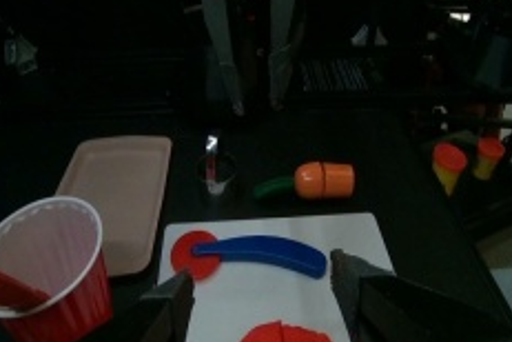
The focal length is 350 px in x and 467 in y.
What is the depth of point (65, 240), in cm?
32.6
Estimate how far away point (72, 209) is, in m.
0.311
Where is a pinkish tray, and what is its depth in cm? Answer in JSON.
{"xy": [111, 172], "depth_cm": 51.3}
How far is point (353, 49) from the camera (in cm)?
77.3
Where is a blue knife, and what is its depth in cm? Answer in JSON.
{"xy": [256, 258], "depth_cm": 40.9}
